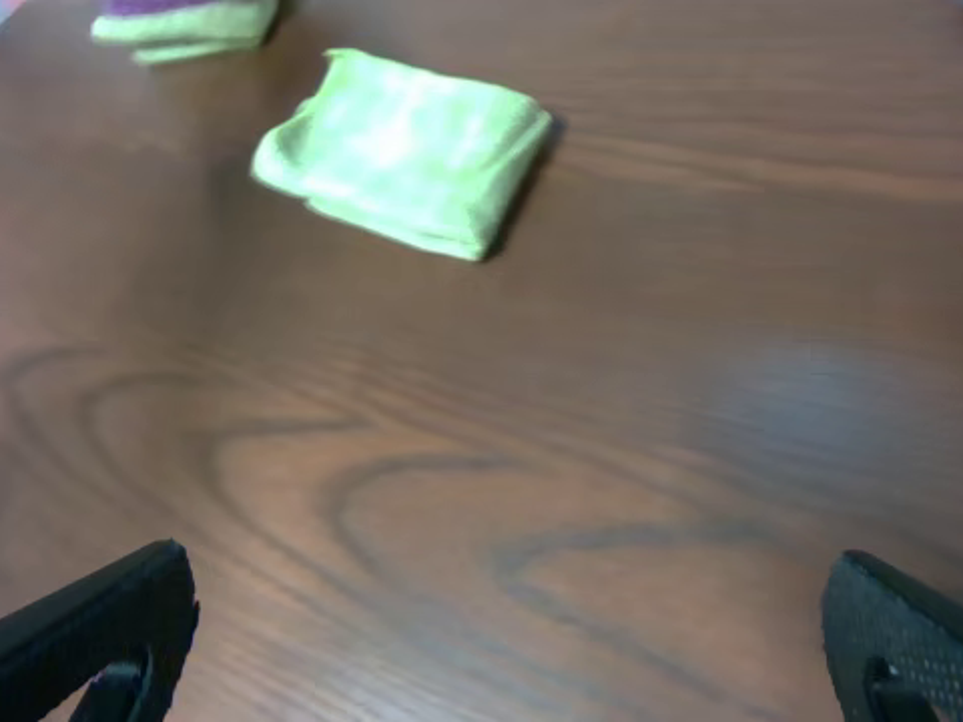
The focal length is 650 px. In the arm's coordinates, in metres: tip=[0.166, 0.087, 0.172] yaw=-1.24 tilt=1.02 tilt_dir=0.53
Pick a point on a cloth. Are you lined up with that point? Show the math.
Cloth: at (402, 151)
Spot straight below the gripper: (653, 699)
Error right in the image ~ -0.110 m
Error up in the image ~ 0.288 m
Image right, in the arm's axes = (cos(yaw), sin(yaw)) = (cos(-1.24), sin(-1.24)) = (0.325, -0.946)
Image up, in the arm's axes = (-sin(yaw), cos(yaw)) = (0.946, 0.325)
Move = error right * image right + error up * image up = -0.110 * (0.325, -0.946) + 0.288 * (0.946, 0.325) = (0.237, 0.198) m
Goal = tip + move = (0.166, 0.087) + (0.237, 0.198) = (0.403, 0.285) m
Distance to move = sqrt(0.237**2 + 0.198**2) = 0.309 m
Lined up (within 0.02 m)? 0.309 >= 0.02, so no
